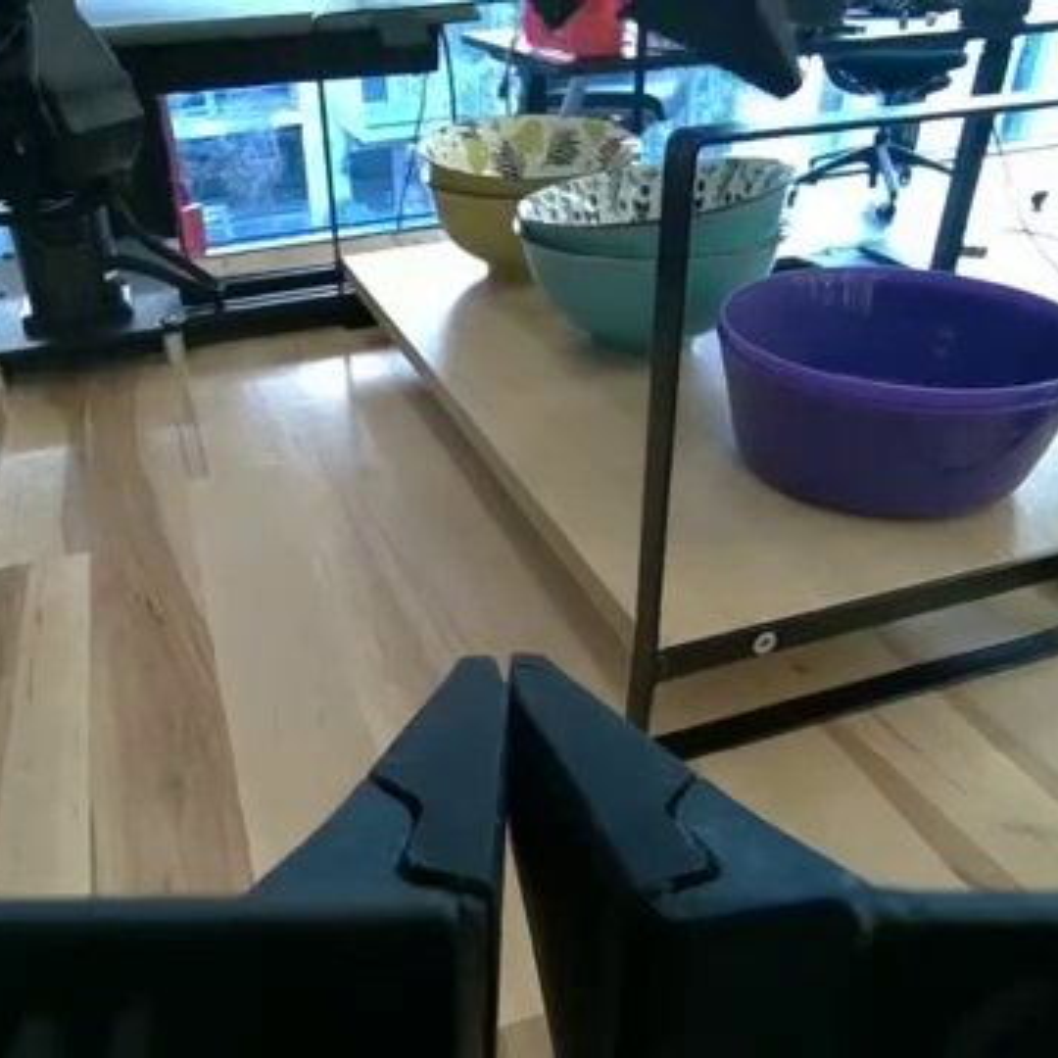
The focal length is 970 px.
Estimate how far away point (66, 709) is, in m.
0.323
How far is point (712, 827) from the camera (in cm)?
6.6
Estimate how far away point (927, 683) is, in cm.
30.7
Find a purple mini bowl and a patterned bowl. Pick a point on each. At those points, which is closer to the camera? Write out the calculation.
Purple mini bowl: at (921, 401), depth ~ 27.8 cm
Patterned bowl: at (498, 157), depth ~ 52.0 cm
Depths: 27.8 < 52.0
Closer: purple mini bowl
